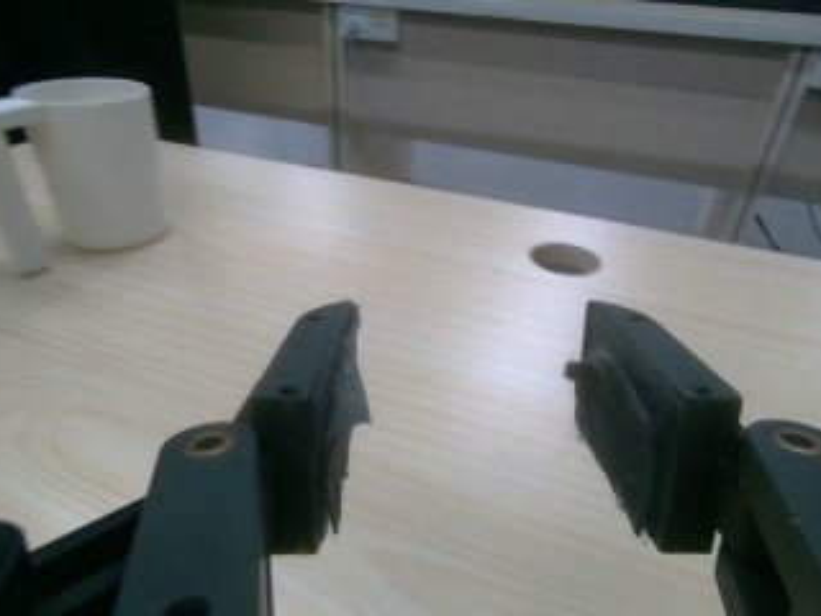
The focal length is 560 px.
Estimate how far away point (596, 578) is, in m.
0.19
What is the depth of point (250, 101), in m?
1.78
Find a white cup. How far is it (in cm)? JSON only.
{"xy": [85, 119], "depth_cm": 32.2}
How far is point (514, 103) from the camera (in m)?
1.55
